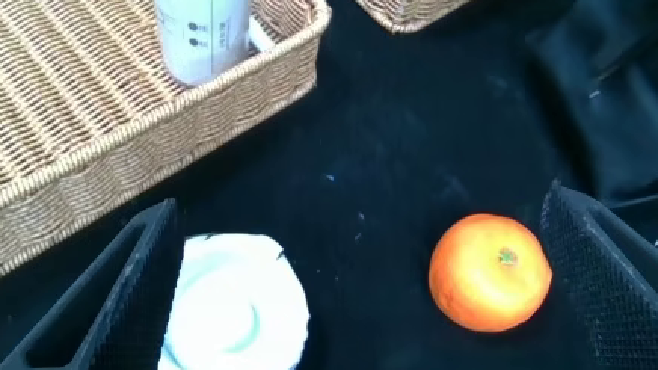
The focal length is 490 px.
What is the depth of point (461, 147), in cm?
39.0
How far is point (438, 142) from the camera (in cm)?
38.9
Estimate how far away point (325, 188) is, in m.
0.356
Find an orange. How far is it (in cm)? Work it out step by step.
Location: (491, 274)
Endpoints: (447, 316), (530, 232)
Apparent size = √((530 − 447)² + (316 − 232)²) = 118 px
True size ≈ 7.4 cm
Depth = focal length × true size ÷ apparent size = 490 × 7.4 ÷ 118 = 30.7 cm
